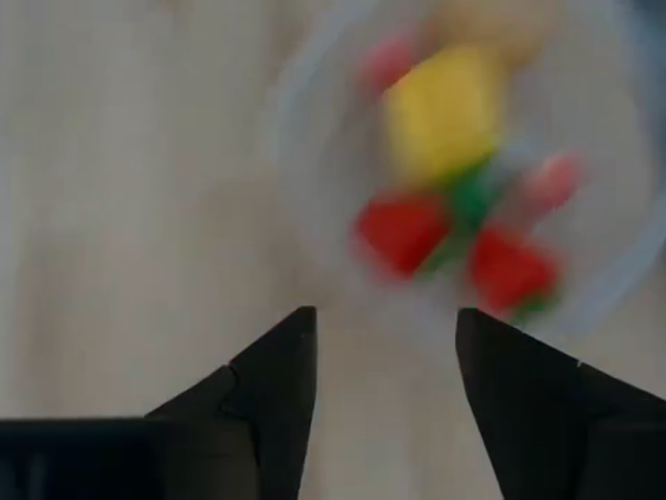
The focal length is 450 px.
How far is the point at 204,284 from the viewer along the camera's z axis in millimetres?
229

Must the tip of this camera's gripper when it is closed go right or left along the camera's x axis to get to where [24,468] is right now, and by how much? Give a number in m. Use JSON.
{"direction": "left", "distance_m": 0.038}

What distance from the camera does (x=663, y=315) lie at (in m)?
0.22

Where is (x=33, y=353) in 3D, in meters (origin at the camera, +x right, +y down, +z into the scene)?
(-0.149, 0.052, 0.226)

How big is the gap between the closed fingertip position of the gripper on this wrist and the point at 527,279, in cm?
9.9

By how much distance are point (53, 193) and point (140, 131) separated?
55 mm

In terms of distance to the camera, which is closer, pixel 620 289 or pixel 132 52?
pixel 620 289

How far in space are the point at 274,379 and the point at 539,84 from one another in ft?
0.77

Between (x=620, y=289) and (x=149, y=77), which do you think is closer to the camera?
(x=620, y=289)

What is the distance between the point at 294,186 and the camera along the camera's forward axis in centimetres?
23.5

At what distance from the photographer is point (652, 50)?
9.47 inches

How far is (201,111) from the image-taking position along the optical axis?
0.794ft

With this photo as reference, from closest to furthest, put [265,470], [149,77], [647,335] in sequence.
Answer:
[265,470] → [647,335] → [149,77]

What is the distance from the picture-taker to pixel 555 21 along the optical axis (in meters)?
0.24

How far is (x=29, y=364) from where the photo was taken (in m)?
0.23

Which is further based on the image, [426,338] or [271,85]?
[271,85]

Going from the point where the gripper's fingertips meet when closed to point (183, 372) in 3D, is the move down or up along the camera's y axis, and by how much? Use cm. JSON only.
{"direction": "down", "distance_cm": 4.1}

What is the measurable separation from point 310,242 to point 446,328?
0.266 ft

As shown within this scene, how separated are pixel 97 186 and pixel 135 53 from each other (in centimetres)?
7.6

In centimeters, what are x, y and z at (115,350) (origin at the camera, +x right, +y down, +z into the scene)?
(-10.8, 5.0, 22.5)

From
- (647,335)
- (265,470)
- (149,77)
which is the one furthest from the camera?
(149,77)

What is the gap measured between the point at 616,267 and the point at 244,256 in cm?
19.1

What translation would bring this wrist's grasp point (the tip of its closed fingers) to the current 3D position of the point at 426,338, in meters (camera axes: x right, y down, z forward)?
(0.033, 0.024, 0.114)

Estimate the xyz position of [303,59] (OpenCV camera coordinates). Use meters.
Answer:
(-0.016, -0.104, 0.245)

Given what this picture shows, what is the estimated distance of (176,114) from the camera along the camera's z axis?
24.2 cm

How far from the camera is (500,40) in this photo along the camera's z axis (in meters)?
0.20

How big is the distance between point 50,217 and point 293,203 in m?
0.13
